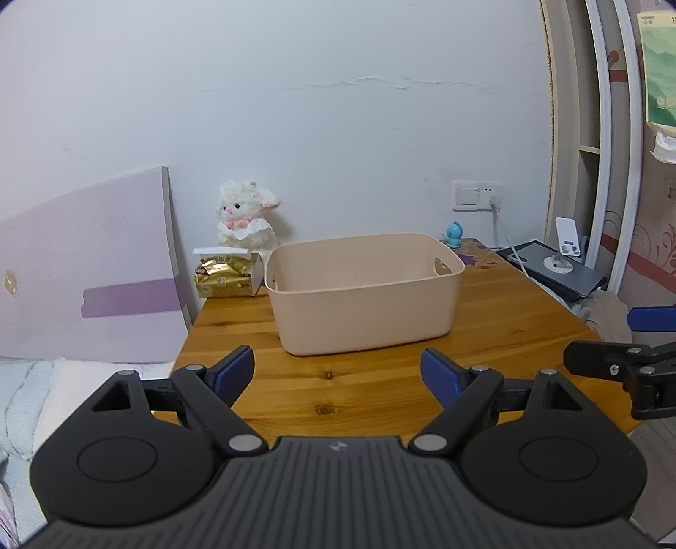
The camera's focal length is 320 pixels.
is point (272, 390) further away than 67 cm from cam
no

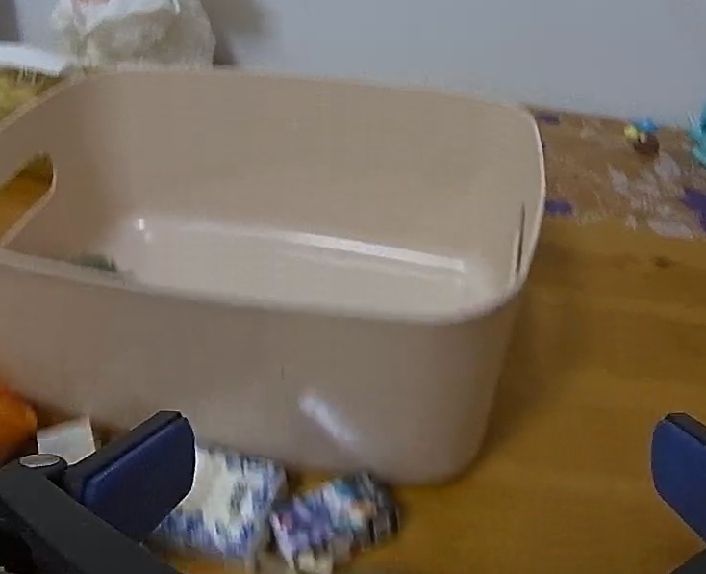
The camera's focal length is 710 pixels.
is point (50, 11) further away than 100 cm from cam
no

